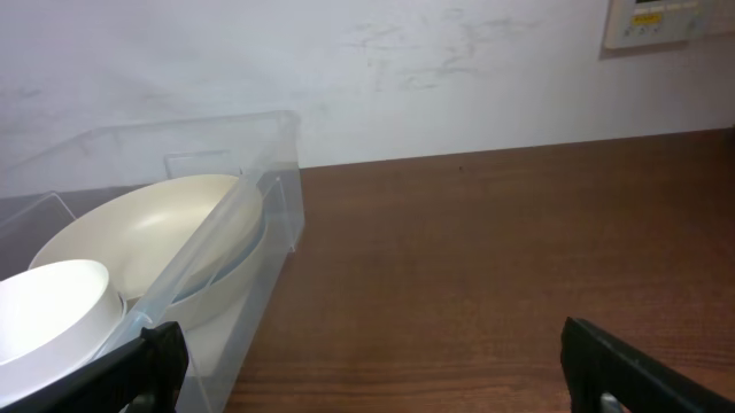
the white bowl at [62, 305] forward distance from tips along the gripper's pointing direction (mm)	78
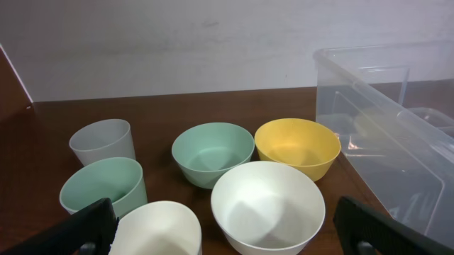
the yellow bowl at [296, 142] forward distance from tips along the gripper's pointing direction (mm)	268
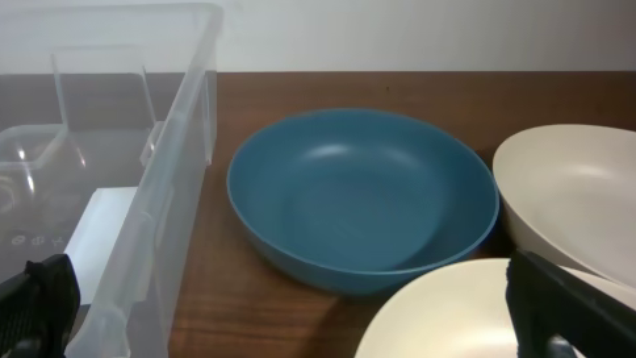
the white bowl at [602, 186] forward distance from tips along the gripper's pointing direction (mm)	248
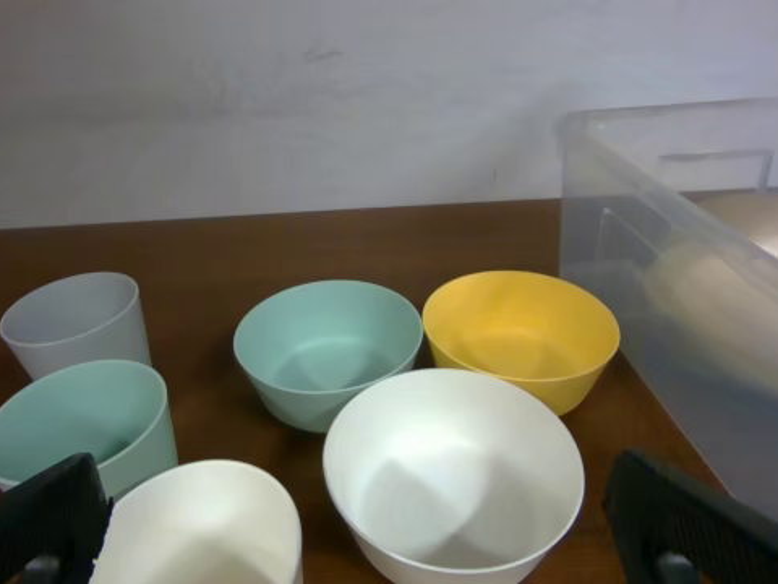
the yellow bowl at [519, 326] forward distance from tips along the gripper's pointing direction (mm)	268
